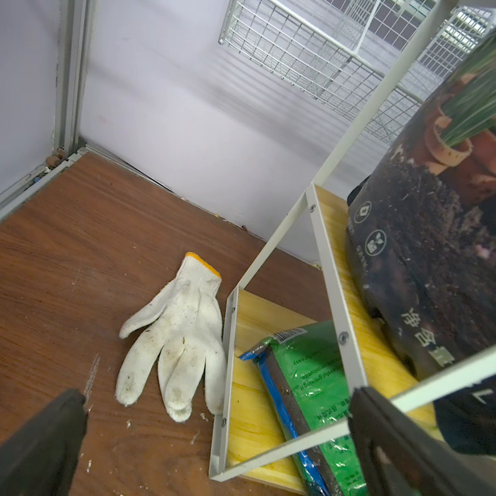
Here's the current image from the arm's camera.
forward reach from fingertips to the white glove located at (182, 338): 18 centimetres.
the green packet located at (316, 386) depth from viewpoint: 26 centimetres.
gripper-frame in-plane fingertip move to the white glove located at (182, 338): 4 centimetres to the left and 15 centimetres down.
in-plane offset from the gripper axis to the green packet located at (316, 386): 10 centimetres to the right and 14 centimetres down.
